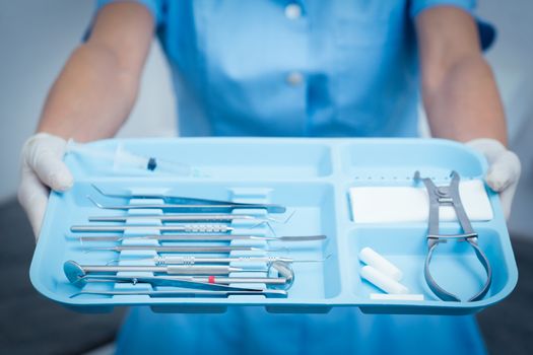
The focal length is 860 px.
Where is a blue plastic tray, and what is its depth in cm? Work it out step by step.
Position in the image: (315, 215)
Edges: (47, 211), (506, 231)
Apparent size = √((506 - 47)² + (231 - 211)²) = 459 px
Physical size ≈ 35.3 cm
Depth = focal length × physical size / apparent size = 860 × 35.3 / 459 = 66.1 cm
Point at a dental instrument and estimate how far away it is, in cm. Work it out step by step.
Position in the image: (201, 238)
Edges: (77, 236), (325, 238)
Apparent size = √((325 - 77)² + (238 - 236)²) = 248 px
Physical size ≈ 18.1 cm
Depth = focal length × physical size / apparent size = 860 × 18.1 / 248 = 62.8 cm
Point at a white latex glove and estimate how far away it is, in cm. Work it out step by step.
Position in the image: (42, 174)
Edges: (36, 238), (49, 134)
Apparent size = √((49 - 36)² + (238 - 134)²) = 105 px
Physical size ≈ 8.0 cm
Depth = focal length × physical size / apparent size = 860 × 8.0 / 105 = 65.5 cm
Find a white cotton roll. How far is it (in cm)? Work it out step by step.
Position in the image: (397, 297)
Edges: (371, 296), (422, 297)
Apparent size = √((422 - 371)² + (297 - 296)²) = 51 px
Physical size ≈ 3.5 cm
Depth = focal length × physical size / apparent size = 860 × 3.5 / 51 = 59.0 cm
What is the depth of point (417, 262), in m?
0.629
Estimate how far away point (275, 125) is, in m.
0.827
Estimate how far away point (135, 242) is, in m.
0.622
